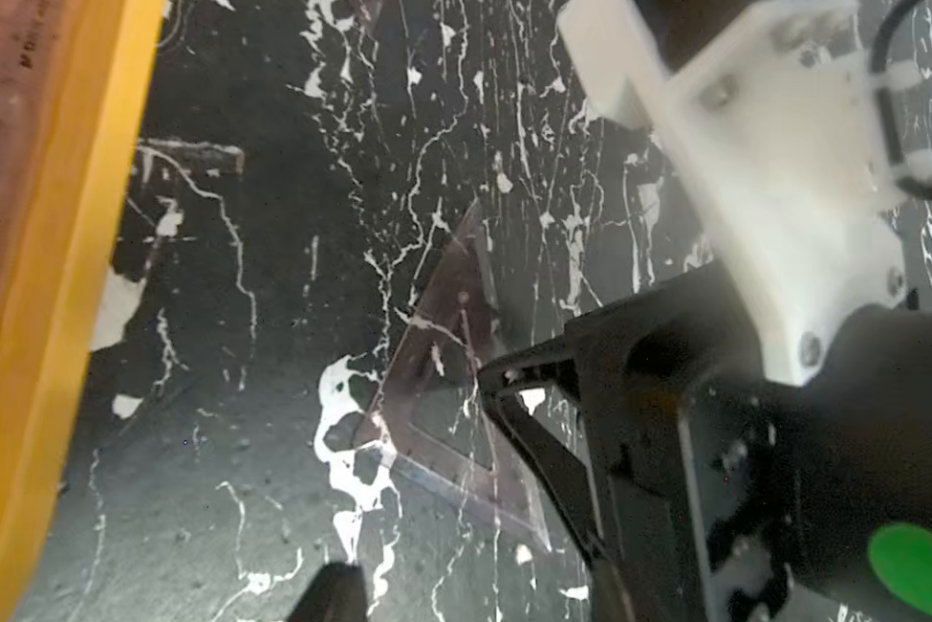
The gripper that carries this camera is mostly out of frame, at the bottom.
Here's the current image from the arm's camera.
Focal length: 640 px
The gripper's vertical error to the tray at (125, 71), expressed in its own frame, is 6.3 cm up.
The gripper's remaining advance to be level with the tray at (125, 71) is 4.4 cm.
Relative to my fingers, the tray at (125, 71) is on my left.
